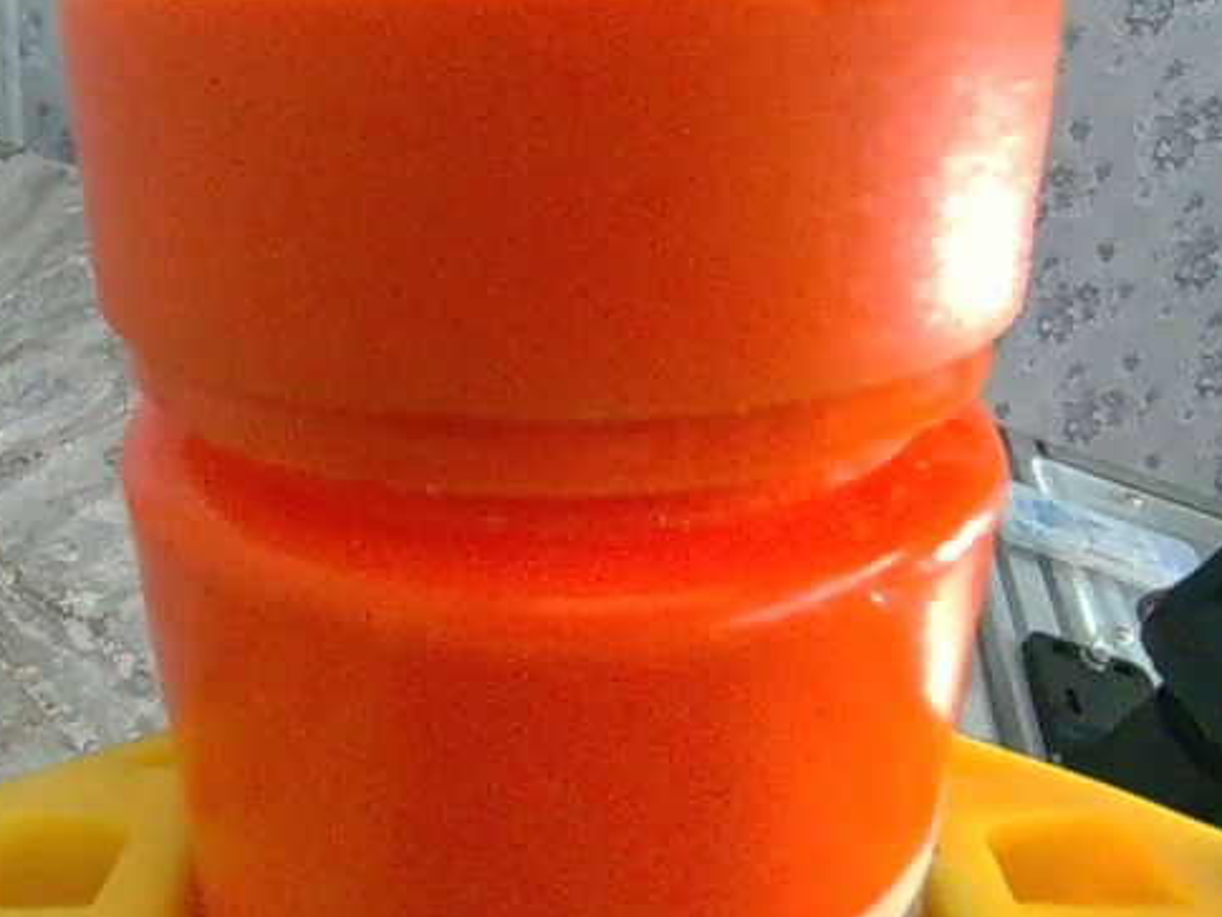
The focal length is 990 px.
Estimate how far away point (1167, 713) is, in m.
0.411
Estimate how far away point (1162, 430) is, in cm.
68.6
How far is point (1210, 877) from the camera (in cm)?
6.0
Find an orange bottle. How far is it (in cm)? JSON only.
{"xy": [559, 311], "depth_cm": 3.9}
